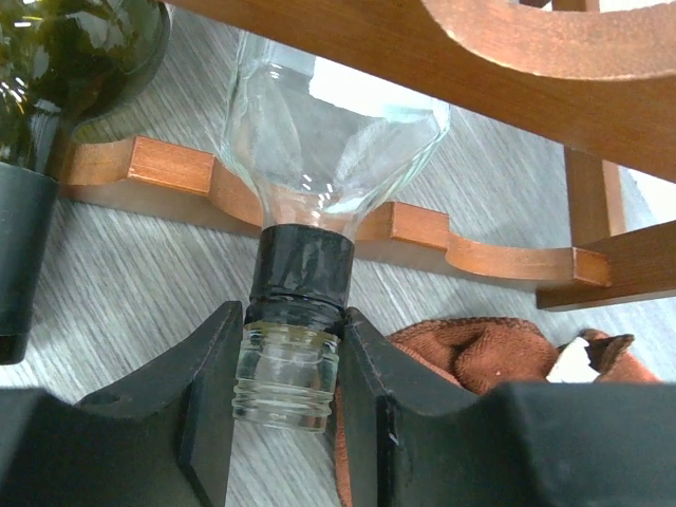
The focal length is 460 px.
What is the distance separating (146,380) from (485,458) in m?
0.062

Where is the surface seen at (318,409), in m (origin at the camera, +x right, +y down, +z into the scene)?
(-0.005, 0.042, 0.121)

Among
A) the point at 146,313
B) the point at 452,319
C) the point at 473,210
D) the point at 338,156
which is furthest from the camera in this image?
the point at 473,210

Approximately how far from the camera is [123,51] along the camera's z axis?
13.6 cm

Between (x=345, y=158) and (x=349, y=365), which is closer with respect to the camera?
(x=349, y=365)

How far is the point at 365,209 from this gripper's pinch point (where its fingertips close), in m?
0.042

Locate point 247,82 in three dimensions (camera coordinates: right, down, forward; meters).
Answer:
(-0.026, -0.049, 0.131)

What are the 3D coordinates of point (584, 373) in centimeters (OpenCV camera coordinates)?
(10.3, 5.0, 19.9)

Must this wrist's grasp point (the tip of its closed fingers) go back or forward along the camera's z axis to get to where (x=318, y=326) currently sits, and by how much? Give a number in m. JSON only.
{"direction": "back", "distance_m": 0.023}

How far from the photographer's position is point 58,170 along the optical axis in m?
0.135

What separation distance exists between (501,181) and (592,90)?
189 millimetres

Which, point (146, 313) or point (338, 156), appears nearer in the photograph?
point (338, 156)

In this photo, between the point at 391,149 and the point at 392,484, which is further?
the point at 391,149

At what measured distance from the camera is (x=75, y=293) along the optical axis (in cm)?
15.9

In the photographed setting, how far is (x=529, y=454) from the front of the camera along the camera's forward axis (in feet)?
0.112

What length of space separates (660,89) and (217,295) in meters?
0.150

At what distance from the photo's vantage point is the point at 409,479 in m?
0.060

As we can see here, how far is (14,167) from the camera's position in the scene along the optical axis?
121 millimetres

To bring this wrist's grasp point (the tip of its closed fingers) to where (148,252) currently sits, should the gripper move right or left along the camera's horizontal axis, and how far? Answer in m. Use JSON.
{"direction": "left", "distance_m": 0.058}

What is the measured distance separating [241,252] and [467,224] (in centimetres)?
12.4

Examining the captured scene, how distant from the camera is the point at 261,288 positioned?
0.126 m

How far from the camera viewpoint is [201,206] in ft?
0.520

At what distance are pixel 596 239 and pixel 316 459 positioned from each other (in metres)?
0.165

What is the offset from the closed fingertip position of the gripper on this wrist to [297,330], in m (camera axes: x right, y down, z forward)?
(0.006, 0.001, -0.025)

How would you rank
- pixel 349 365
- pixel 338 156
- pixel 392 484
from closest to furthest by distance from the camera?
pixel 392 484, pixel 349 365, pixel 338 156

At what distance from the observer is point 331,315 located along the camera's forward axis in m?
0.128
